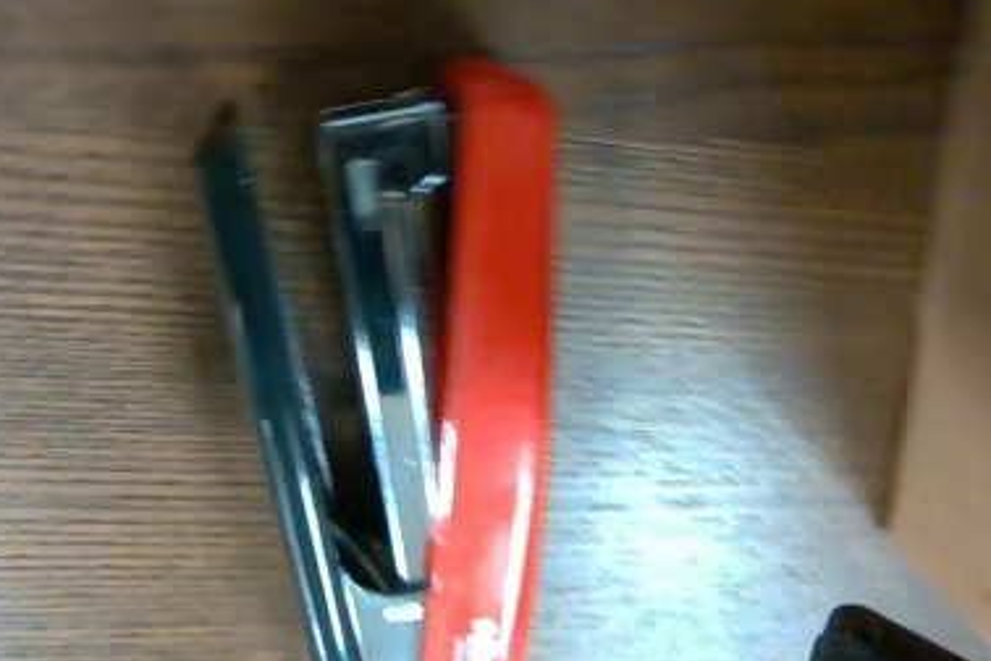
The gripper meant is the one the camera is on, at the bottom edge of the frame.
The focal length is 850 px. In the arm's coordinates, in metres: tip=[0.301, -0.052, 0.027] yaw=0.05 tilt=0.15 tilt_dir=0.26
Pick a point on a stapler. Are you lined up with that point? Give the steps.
Stapler: pixel (412, 557)
Going straight down, the gripper lands at: (375, 524)
Offset right in the image ~ 0.005 m
Offset up in the image ~ -0.005 m
Image right, in the arm's axes = (cos(yaw), sin(yaw)) = (cos(0.05), sin(0.05)) = (0.999, 0.050)
Image up, in the arm's axes = (-sin(yaw), cos(yaw)) = (-0.050, 0.999)
Move = offset right * image right + offset up * image up = 0.005 * (0.999, 0.050) + (-0.005) * (-0.050, 0.999) = (0.005, -0.005) m
Target = tip + move = (0.301, -0.052) + (0.005, -0.005) = (0.306, -0.057) m
Length of the move = sqrt(0.005**2 + (-0.005)**2) = 0.007 m
Lined up (within 0.02 m)? 0.007 < 0.02, so yes
